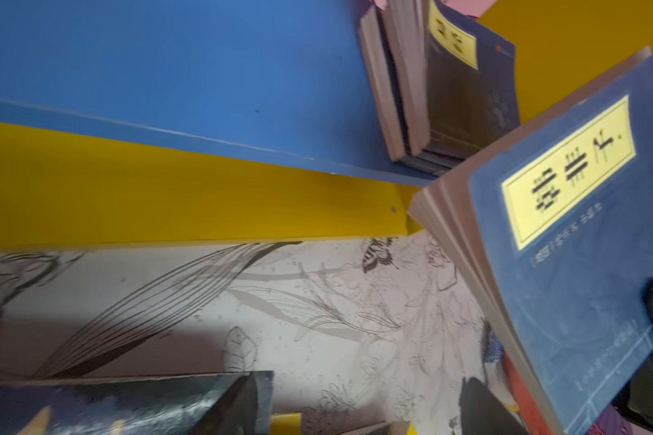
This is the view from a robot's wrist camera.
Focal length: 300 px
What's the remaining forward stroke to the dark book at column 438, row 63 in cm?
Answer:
20.1 cm
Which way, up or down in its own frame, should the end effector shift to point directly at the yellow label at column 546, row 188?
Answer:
up
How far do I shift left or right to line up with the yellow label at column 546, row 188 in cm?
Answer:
8.4 cm to the right
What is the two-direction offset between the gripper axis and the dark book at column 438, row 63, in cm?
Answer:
6.7 cm to the right, 8.6 cm up
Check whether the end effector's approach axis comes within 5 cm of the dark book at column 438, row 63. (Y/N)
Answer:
N
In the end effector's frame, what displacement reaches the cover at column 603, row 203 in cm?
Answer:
12.2 cm to the right, 3.0 cm up, 7.2 cm forward
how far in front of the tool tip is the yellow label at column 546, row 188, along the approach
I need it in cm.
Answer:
6.0 cm
